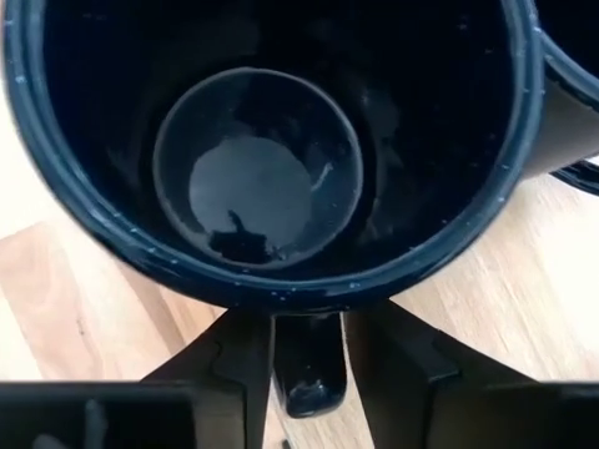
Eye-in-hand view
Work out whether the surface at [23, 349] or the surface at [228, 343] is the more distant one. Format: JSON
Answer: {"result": "surface at [23, 349]"}
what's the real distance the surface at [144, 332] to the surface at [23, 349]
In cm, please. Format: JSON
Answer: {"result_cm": 7.9}
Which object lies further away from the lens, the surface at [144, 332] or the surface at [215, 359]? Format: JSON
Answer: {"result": "surface at [144, 332]"}
